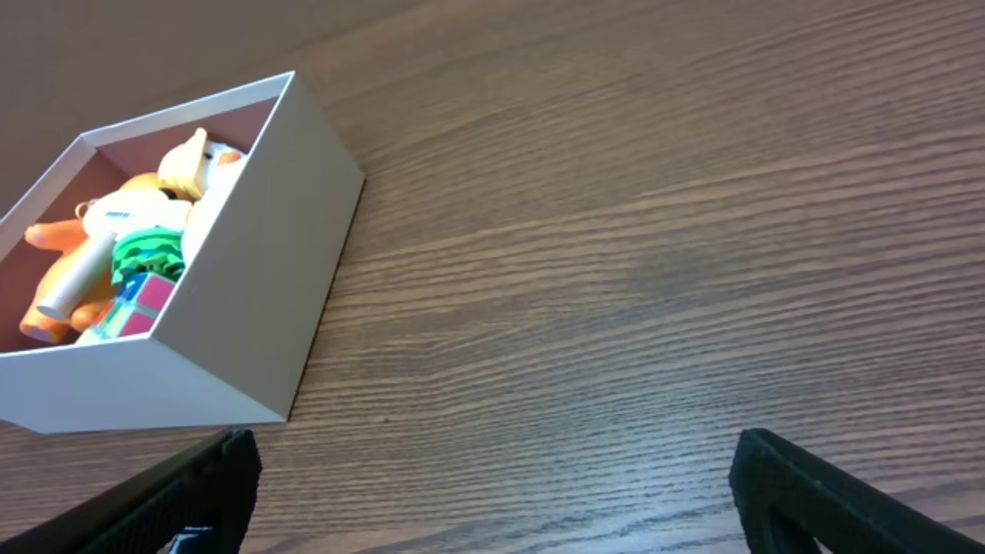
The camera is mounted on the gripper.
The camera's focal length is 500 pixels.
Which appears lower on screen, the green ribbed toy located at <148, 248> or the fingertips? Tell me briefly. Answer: In the photo, the fingertips appear lower than the green ribbed toy located at <148, 248>.
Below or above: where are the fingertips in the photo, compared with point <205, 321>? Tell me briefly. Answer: In the photo, the fingertips are below point <205, 321>.
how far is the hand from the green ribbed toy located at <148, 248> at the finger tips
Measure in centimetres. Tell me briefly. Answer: Close to 28.5 cm.
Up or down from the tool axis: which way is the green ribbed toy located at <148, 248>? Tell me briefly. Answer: It's down.
